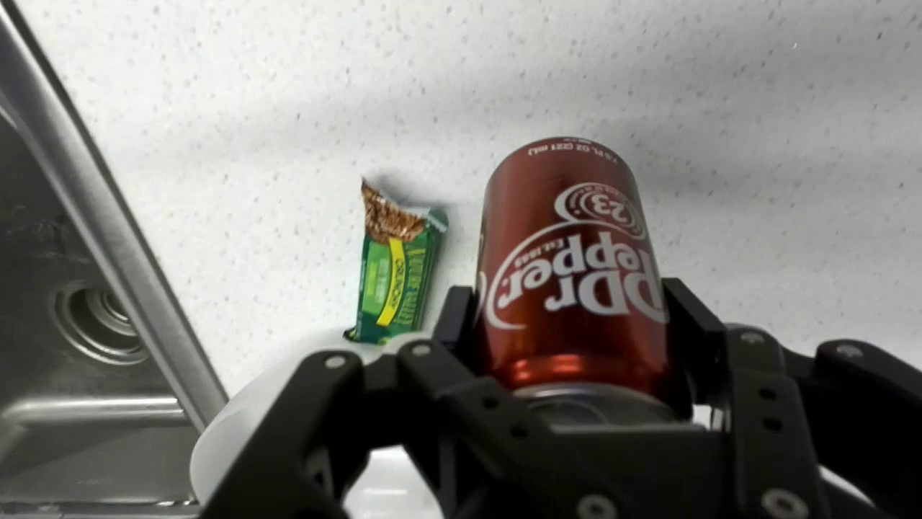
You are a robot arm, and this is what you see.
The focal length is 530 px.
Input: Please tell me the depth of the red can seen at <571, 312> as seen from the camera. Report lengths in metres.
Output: 0.130 m
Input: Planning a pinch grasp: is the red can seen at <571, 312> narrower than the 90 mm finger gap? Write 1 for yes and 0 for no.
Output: 1
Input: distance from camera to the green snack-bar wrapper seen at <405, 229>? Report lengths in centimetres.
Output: 30.2 cm
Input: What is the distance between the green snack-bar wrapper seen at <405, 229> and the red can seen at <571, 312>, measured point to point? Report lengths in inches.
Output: 7.3 in
